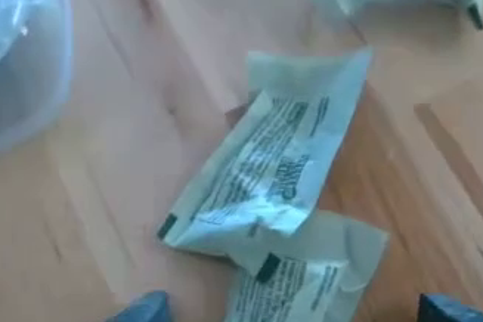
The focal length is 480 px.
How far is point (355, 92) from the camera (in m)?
0.114
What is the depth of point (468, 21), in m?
0.126
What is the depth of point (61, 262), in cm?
11.3
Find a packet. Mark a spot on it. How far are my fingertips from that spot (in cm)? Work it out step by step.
Where the fingertips would meet: at (300, 310), depth ≈ 10.9 cm
Packet: at (245, 203), depth ≈ 10.7 cm
Ahead = object depth − fingertip depth = 10.7 − 10.9 = -0.2 cm
Right of the fingertips ≈ -1.2 cm
Down from the fingertips ≈ -2.4 cm
Distance = √(ahead² + right² + down²) = √((-0.2)² + (-1.2)² + (-2.4)²) = 2.7 cm
